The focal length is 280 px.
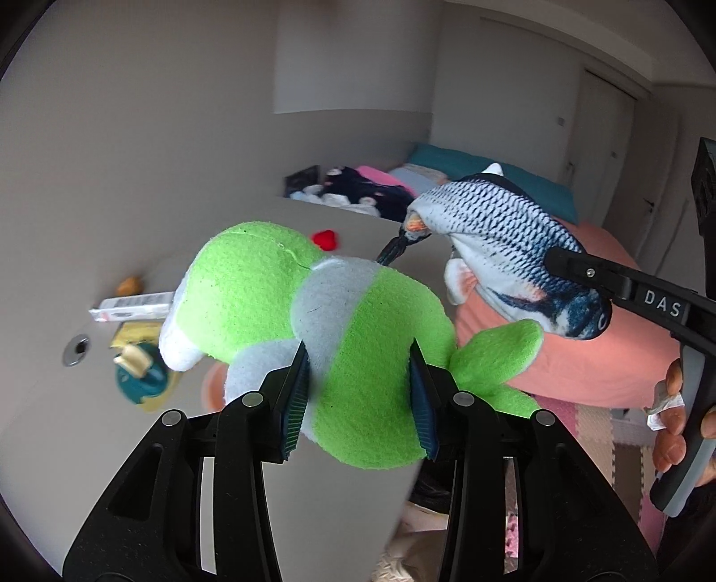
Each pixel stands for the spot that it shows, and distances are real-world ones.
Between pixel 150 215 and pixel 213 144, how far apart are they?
0.190m

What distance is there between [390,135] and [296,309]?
160.2cm

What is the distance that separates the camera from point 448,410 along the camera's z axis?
0.242 ft

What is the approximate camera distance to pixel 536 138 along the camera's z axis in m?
2.229

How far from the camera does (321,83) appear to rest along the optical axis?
679 millimetres

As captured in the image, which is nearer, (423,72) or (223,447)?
(223,447)

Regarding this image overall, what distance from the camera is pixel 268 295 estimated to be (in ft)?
0.374

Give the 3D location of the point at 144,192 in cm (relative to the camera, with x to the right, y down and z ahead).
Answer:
(-36.0, -15.9, 34.0)

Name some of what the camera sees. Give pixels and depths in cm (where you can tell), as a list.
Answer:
- desk (53, 425)
- white box (131, 307): 30.9 cm

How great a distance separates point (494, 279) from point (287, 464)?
0.240 m

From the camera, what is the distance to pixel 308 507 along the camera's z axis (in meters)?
0.179

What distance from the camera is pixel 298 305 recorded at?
114 mm

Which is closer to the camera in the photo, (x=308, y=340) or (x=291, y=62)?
(x=308, y=340)

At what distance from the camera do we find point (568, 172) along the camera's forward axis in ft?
7.541

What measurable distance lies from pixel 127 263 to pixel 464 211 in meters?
0.497

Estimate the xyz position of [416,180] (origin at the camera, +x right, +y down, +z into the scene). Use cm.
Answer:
(27.8, -51.3, 124.1)

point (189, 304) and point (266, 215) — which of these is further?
point (266, 215)

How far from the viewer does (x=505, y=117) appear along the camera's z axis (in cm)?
223.0
